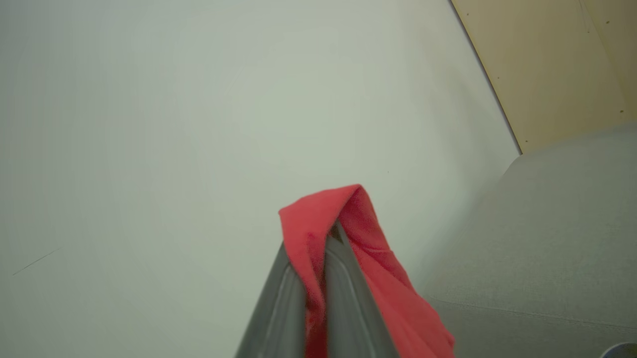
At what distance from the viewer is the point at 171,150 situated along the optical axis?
611 mm

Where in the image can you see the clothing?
[368, 248]

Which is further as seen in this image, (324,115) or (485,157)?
(485,157)

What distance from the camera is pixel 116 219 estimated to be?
0.532 metres

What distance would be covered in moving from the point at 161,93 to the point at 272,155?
331 mm

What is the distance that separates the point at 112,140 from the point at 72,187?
130 mm

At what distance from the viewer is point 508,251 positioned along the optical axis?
56.1cm

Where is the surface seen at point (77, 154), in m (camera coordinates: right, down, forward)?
(-0.534, -0.044, 0.520)

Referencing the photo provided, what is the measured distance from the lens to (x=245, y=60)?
0.747 meters

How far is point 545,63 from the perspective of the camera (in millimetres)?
1112

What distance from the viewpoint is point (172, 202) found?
0.590m

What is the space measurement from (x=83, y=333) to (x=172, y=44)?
0.707 m

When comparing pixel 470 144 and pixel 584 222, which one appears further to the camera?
pixel 470 144

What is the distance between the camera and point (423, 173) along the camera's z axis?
1.035 metres

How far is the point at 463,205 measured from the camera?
1130mm

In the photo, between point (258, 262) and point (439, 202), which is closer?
point (258, 262)

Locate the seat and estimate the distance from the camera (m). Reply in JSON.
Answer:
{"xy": [558, 233], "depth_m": 0.534}

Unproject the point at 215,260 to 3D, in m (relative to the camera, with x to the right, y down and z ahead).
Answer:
(-0.256, 0.217, 0.607)

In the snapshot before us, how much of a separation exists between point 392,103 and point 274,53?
52.2cm
